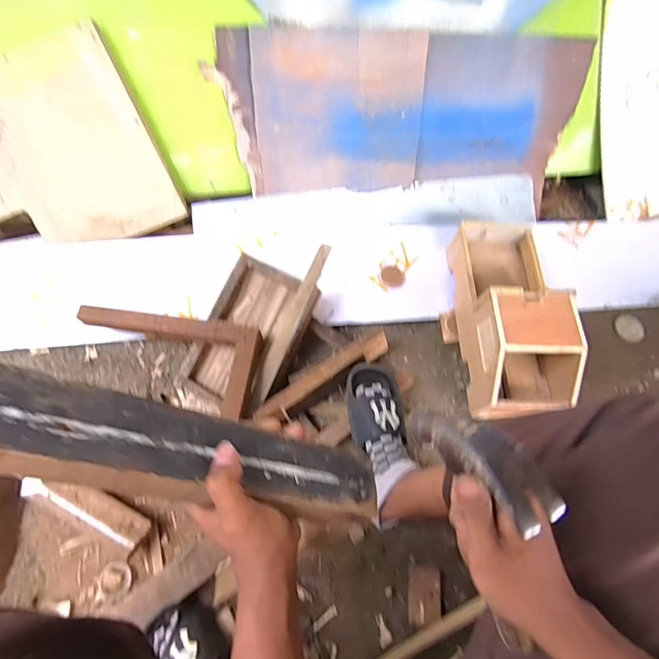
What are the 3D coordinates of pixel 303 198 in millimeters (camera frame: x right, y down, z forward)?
(-61, -312, 993)

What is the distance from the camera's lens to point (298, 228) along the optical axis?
3.240ft

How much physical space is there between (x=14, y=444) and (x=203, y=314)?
0.691m

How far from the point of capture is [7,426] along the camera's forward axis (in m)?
0.246

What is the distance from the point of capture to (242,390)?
0.787m

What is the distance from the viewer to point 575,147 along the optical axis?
3.402ft

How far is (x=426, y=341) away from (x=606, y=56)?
2.547ft

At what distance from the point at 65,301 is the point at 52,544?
49.0cm

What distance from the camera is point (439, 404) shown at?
864mm

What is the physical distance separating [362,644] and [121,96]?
1.124 m

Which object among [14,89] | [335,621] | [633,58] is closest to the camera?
[335,621]

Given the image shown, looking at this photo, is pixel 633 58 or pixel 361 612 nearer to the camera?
pixel 361 612

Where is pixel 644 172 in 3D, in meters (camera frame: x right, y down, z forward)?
(0.792, -0.394, 1.050)

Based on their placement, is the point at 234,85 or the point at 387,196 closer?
the point at 234,85

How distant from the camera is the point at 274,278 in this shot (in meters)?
0.869

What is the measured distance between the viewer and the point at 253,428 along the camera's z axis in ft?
1.099

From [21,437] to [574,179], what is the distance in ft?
4.250

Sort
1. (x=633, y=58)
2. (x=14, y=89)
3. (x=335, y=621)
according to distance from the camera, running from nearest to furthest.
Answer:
(x=335, y=621)
(x=14, y=89)
(x=633, y=58)

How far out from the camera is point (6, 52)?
0.807 meters

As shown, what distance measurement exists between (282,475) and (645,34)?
125.0 cm

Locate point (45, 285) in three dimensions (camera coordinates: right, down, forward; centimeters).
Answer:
(-62.9, -9.8, 92.4)

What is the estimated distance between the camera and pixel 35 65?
818mm
